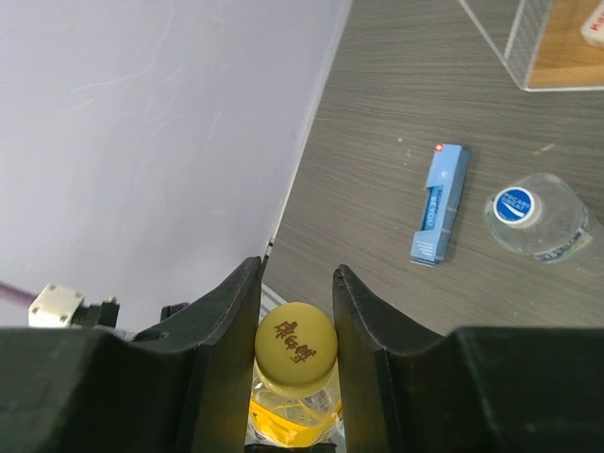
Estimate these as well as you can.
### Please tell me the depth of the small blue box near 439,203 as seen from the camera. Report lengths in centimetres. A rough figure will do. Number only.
50

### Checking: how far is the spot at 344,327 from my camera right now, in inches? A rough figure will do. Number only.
4

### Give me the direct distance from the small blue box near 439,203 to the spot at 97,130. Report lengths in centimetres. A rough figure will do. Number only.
53

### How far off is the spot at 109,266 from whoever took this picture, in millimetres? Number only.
667

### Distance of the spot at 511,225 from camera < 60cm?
Yep

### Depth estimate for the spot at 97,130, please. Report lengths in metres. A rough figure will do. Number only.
0.58

